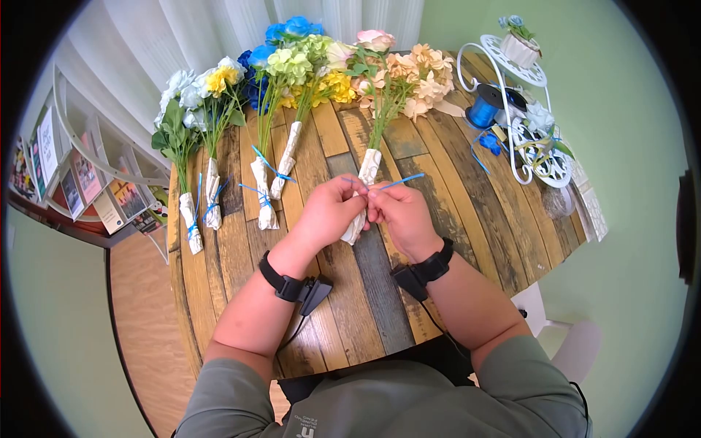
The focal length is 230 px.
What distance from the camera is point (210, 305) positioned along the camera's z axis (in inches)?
15.17

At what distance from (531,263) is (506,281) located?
9.1 centimetres

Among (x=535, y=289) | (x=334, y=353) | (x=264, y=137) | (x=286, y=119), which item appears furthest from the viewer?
(x=535, y=289)

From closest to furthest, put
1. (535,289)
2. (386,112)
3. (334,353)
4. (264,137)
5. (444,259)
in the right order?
(444,259), (334,353), (386,112), (264,137), (535,289)

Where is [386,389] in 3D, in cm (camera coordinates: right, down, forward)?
(5.6, 26.0, 28.8)

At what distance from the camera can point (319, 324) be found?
1.236ft

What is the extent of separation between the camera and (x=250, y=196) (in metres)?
0.449

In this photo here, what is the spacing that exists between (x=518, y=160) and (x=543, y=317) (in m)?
0.630

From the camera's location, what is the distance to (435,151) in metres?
0.465

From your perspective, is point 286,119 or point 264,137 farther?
point 286,119

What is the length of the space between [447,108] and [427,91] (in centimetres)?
12.1

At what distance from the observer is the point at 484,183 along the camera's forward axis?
44.1 cm

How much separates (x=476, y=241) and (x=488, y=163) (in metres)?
0.203

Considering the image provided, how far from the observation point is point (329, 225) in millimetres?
302

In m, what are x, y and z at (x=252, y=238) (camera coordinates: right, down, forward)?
(-0.199, 0.023, 0.423)

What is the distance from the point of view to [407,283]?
0.340 m

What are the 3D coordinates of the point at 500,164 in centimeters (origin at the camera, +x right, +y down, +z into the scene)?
(36.9, -15.5, 45.2)

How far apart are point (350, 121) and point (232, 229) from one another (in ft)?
1.192

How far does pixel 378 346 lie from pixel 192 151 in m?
0.659

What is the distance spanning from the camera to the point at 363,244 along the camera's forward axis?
16.32 inches

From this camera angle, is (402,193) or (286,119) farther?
(286,119)

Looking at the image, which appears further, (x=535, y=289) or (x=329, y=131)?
(x=535, y=289)

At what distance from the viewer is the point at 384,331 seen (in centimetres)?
37.0
